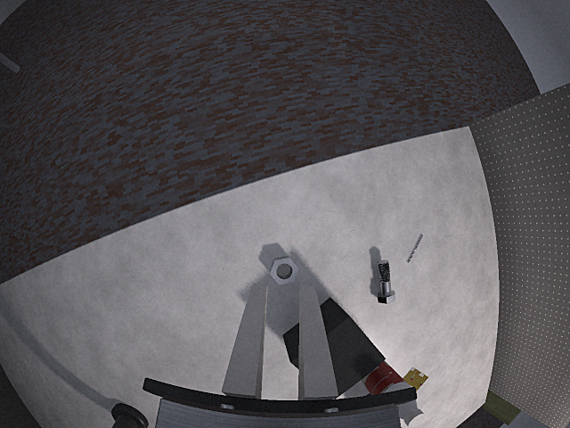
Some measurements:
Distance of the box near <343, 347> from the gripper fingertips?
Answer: Approximately 24.0 centimetres.
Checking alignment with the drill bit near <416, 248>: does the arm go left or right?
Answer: The answer is right.
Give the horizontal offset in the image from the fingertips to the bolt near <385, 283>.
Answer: 16.6 centimetres to the right to line up with the bolt near <385, 283>.
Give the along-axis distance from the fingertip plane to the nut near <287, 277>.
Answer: About 14.5 centimetres along the axis.
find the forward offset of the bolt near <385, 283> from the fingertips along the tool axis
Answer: 14.5 centimetres more.
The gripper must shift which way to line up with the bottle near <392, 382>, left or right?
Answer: Should be right.
